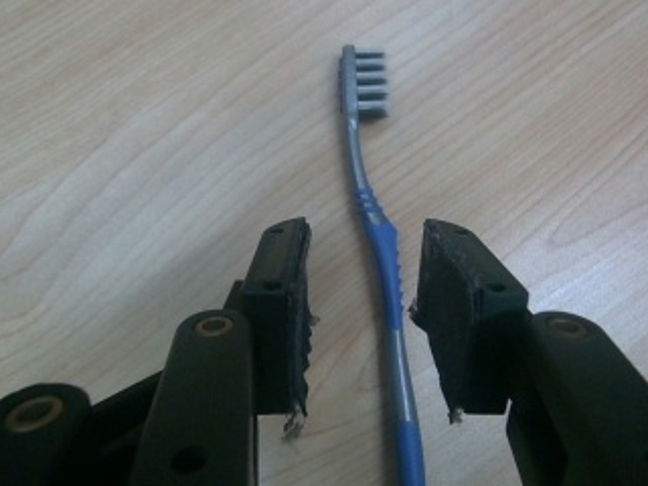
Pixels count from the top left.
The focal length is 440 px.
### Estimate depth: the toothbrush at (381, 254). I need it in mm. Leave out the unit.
159

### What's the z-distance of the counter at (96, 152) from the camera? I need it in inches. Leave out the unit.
6.7

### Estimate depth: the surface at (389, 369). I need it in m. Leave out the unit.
0.156

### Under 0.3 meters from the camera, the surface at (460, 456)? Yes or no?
yes

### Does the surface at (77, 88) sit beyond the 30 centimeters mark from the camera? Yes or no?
no

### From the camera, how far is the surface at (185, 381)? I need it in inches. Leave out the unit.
2.4

